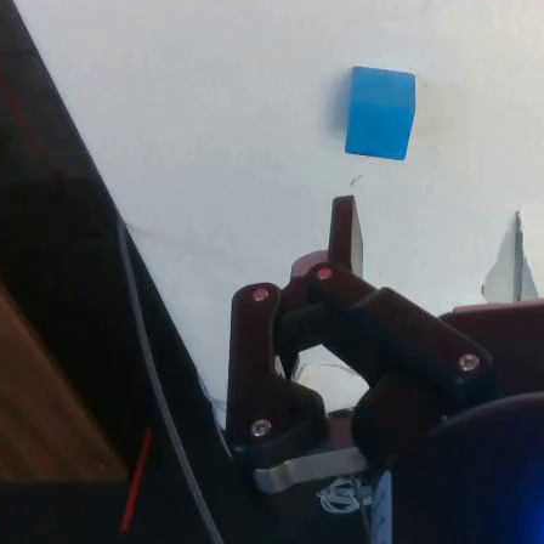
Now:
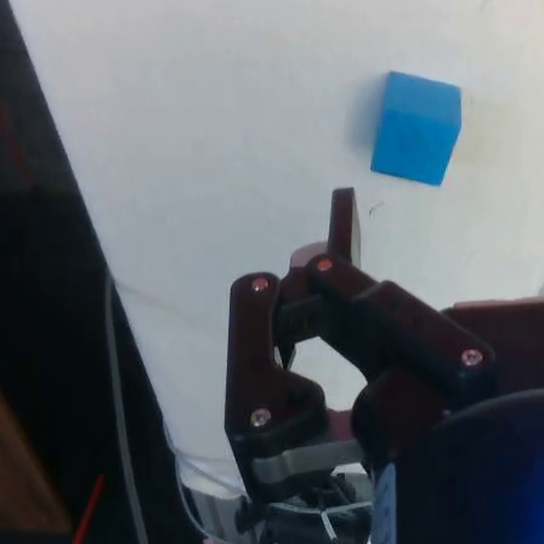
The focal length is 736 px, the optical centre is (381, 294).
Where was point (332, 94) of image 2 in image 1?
[307, 89]
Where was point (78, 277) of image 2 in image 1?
[108, 249]
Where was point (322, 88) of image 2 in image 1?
[298, 85]
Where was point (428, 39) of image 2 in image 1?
[381, 38]
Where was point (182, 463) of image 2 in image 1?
[218, 407]
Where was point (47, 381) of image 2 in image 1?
[91, 347]
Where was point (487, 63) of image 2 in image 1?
[433, 53]
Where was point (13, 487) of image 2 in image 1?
[71, 444]
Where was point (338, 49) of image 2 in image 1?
[308, 52]
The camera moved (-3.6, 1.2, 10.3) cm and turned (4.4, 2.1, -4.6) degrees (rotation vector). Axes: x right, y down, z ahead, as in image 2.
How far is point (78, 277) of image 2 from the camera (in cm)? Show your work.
Match in image 1: (108, 249)
Lens distortion: small
Corrected for the turn = (108, 249) rotated by (-4.4, -2.1, 4.6) degrees = (80, 282)
Disparity in y = 282 - 277 = 5 px, too small to triangulate
Depth ≈ 164.2 cm
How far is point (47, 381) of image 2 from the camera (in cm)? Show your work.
Match in image 1: (91, 347)
Lens distortion: small
Corrected for the turn = (91, 347) rotated by (-4.4, -2.1, 4.6) degrees = (51, 380)
Disparity in x = 51 - 47 = 4 px, too small to triangulate
Depth ≈ 187.9 cm
